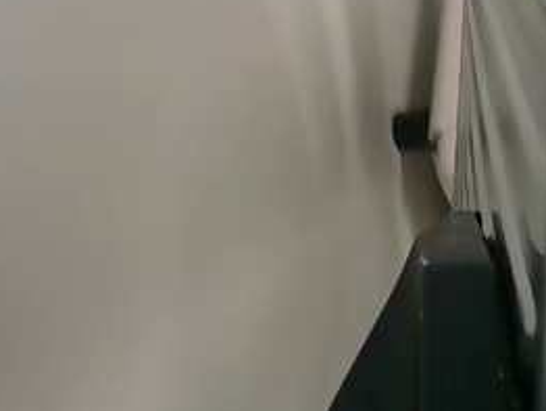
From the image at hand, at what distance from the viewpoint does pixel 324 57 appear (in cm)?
24.0

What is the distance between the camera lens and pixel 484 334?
0.06 meters

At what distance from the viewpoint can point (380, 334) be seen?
0.07 metres

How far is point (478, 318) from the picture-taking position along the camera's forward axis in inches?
2.59

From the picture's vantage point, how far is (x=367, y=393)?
0.214ft
